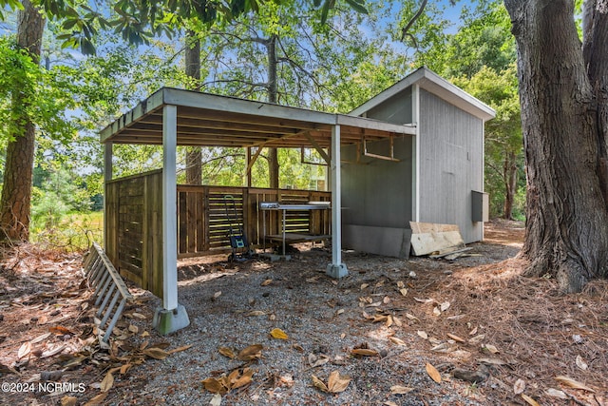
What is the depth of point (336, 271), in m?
4.652
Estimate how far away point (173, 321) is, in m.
2.914
